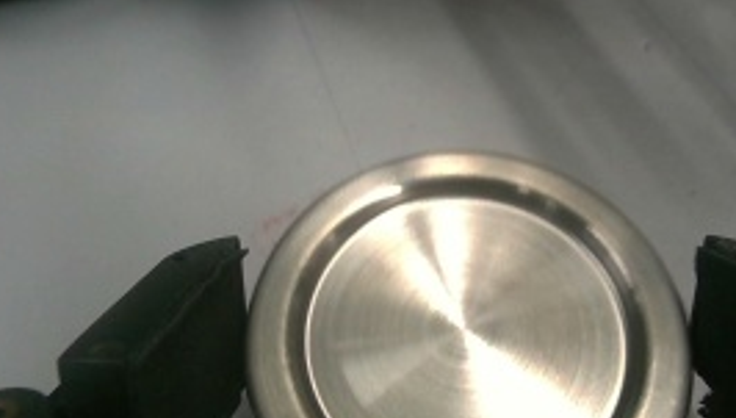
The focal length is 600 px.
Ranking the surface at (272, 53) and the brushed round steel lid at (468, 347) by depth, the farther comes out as the surface at (272, 53).
